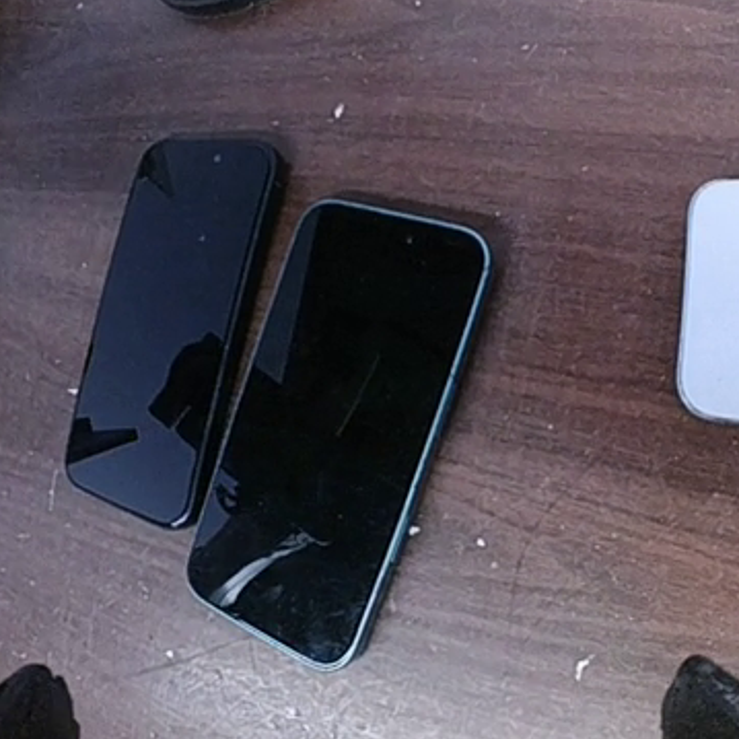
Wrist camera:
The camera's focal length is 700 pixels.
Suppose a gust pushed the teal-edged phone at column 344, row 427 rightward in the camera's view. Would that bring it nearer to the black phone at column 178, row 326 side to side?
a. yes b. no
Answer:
b.
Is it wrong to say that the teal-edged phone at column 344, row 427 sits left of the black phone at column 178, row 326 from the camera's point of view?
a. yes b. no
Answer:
a.
